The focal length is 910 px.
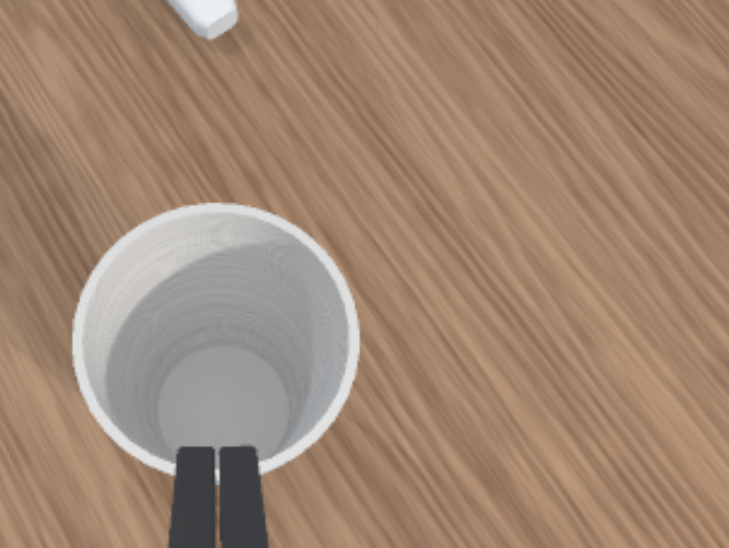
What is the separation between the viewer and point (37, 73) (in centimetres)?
40.8

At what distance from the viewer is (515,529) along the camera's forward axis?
0.367 meters

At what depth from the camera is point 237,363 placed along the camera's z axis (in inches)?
14.56

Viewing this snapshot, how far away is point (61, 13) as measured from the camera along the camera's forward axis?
42.1 cm

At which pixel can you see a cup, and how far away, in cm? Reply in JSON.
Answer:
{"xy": [216, 336], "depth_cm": 36.2}

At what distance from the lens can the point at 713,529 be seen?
37.7cm

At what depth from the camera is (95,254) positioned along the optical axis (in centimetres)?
38.2

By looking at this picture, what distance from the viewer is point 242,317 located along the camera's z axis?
13.54 inches

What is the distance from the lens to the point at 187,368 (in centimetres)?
36.6
